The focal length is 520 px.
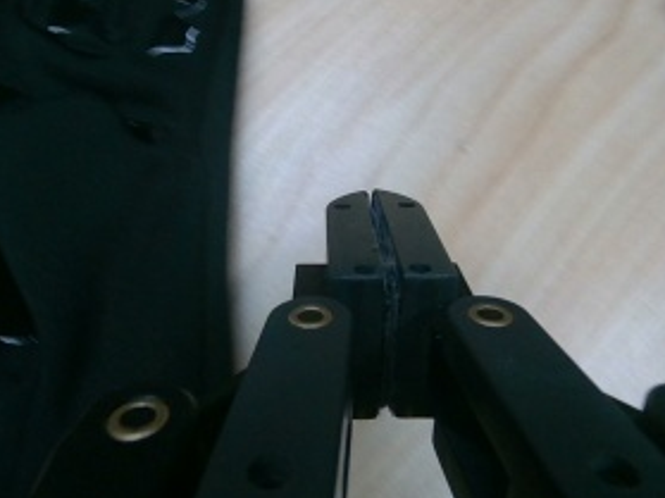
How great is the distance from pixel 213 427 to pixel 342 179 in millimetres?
97

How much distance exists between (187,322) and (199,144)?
57 mm

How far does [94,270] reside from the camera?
0.12 meters

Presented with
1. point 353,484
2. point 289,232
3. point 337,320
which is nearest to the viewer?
point 337,320

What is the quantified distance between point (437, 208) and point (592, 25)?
0.296ft

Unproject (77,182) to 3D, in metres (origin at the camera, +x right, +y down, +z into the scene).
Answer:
(-0.067, -0.017, 0.135)

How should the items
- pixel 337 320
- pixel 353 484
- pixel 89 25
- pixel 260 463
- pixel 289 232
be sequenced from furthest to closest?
pixel 89 25, pixel 289 232, pixel 353 484, pixel 337 320, pixel 260 463

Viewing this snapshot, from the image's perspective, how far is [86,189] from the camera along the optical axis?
0.441 ft

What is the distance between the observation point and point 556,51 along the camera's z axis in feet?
0.55

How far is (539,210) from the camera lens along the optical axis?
0.15 m

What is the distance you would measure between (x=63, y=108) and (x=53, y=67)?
2.0 centimetres

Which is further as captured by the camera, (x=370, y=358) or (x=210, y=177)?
(x=210, y=177)

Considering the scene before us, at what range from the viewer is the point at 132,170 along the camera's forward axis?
141 mm

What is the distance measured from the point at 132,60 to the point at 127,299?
8.2 centimetres

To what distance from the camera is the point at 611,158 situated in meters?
0.15

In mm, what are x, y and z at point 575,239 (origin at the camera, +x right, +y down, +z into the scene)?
(68, -3, 144)

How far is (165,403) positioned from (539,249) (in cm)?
11.4

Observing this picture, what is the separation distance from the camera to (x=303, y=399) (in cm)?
6.0

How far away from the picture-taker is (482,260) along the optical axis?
14.2 centimetres

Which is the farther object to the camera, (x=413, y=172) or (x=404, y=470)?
(x=413, y=172)

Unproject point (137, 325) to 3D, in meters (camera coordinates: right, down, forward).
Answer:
(-0.044, 0.017, 0.117)

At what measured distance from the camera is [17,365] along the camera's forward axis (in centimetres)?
11.3
